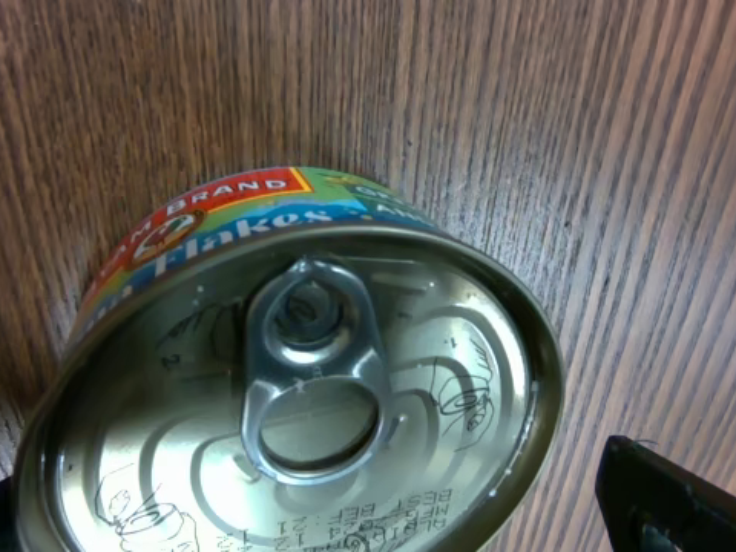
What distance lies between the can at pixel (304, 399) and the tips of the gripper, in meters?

0.034

